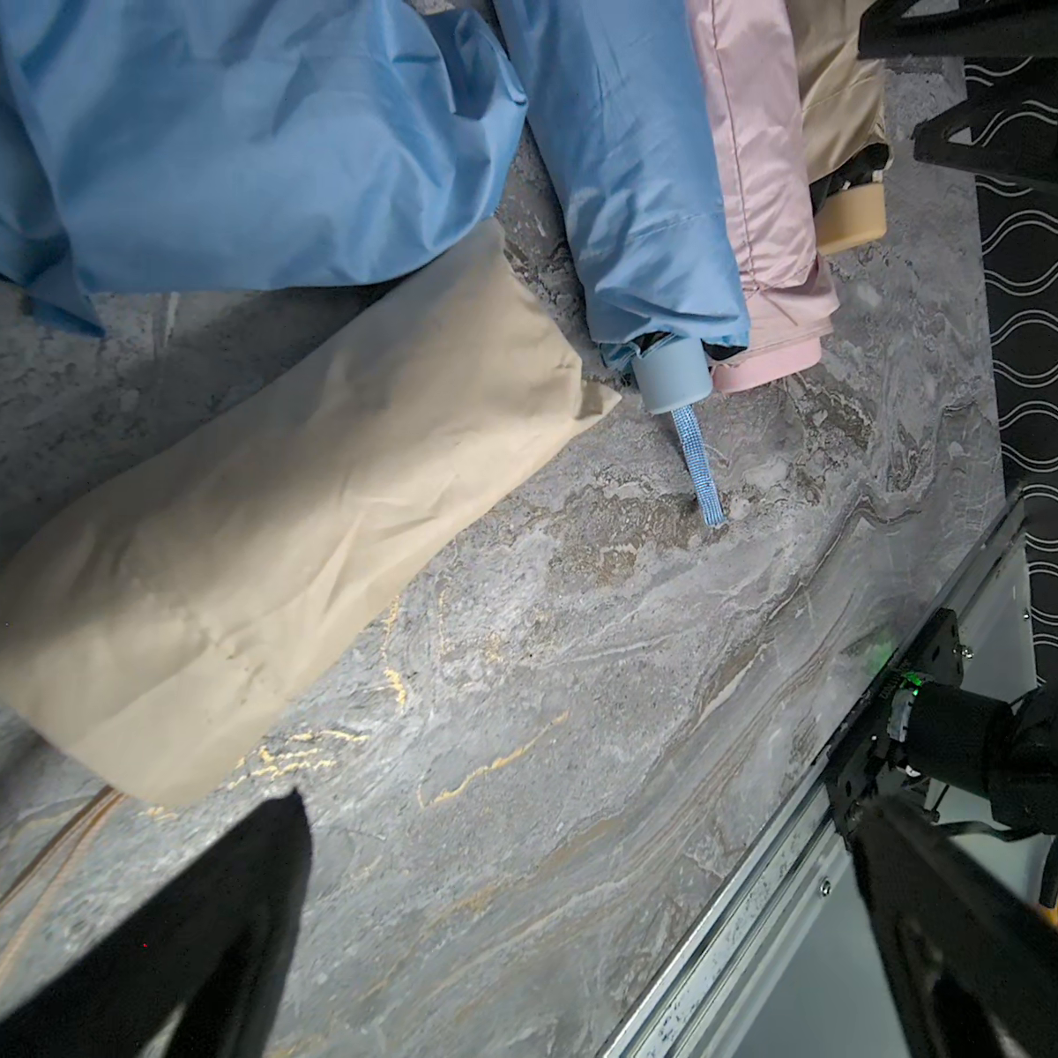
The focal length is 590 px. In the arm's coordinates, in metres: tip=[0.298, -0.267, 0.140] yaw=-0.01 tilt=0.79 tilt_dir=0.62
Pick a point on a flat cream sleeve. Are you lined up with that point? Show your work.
Flat cream sleeve: at (264, 569)
Going straight down, the gripper lands at: (341, 653)
Offset right in the image ~ -0.029 m
Offset up in the image ~ 0.034 m
Image right, in the arm's axes = (cos(yaw), sin(yaw)) = (cos(-0.01), sin(-0.01)) = (1.000, -0.010)
Image up, in the arm's axes = (-sin(yaw), cos(yaw)) = (0.010, 1.000)
Move = offset right * image right + offset up * image up = -0.029 * (1.000, -0.010) + 0.034 * (0.010, 1.000) = (-0.029, 0.034) m
New position = tip + move = (0.298, -0.267) + (-0.029, 0.034) = (0.269, -0.233) m
Distance to move = sqrt((-0.029)**2 + 0.034**2) = 0.045 m
Lined up (within 0.02 m)? 0.045 >= 0.02, so no
